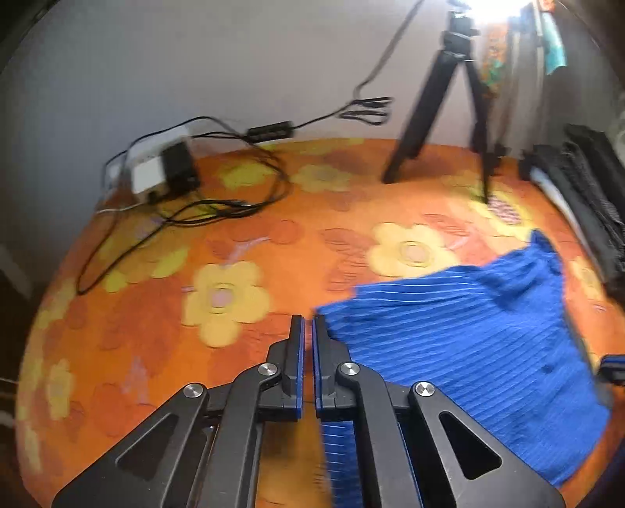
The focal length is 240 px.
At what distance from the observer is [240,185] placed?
25.7 centimetres

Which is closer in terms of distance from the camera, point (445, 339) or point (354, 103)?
point (445, 339)

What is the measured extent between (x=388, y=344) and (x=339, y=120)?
310mm

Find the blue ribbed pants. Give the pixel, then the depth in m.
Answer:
(461, 336), 0.111 m

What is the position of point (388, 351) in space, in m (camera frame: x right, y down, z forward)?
(0.042, 0.048, 0.115)

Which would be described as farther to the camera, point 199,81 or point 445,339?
point 199,81

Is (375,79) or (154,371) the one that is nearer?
(154,371)

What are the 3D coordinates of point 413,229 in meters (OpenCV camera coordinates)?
(0.088, -0.025, 0.187)

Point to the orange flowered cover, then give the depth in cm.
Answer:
[242, 250], 18.6 cm

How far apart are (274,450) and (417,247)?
0.168m

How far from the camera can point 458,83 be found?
0.228 m

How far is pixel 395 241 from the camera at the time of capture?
180 mm

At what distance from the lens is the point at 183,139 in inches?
10.22

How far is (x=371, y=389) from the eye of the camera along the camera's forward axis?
0.068 metres

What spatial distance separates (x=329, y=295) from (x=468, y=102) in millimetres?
368

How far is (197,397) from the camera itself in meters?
0.061

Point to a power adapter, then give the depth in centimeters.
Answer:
[172, 172], 24.1 centimeters

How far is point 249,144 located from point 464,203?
0.279 m

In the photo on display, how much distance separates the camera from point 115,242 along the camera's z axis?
218 millimetres

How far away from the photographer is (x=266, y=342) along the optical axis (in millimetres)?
134

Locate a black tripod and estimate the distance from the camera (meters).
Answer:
[429,97], 0.163 meters
